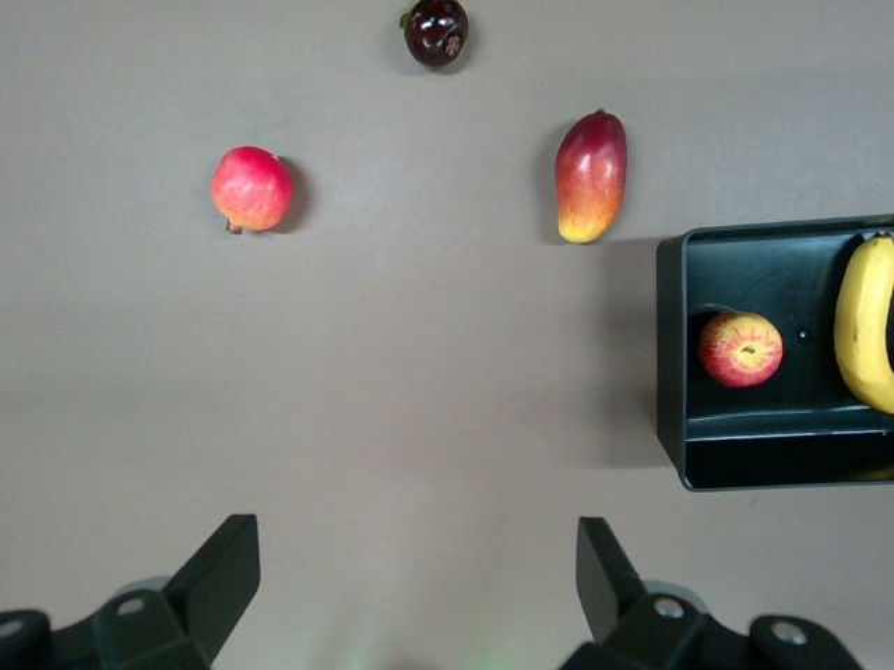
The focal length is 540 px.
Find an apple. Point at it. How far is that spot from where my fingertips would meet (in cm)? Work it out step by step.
Where the fingertips would meet: at (417, 545), depth ≈ 16.4 cm
Apple: at (741, 345), depth ≈ 50.8 cm
Forward = object depth - fingertip depth = 50.8 - 16.4 = 34.4 cm
Right of the fingertips ≈ 28.4 cm
Down from the fingertips ≈ -5.8 cm
Distance = √(forward² + right² + down²) = √(34.4² + 28.4² + (-5.8)²) = 45.0 cm
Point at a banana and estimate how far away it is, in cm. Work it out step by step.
Pixel: (863, 293)
Edge pixels: (863, 242), (863, 402)
Size in pixels = 402 - 242 = 160 px
Actual size ≈ 16.3 cm
Depth = focal length × actual size / size in pixels = 540 × 16.3 / 160 = 55.0 cm
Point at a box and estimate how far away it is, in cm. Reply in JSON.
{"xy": [796, 429], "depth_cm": 58.8}
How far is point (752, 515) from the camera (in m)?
0.610
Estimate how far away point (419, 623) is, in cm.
65.9
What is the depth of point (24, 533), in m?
0.671
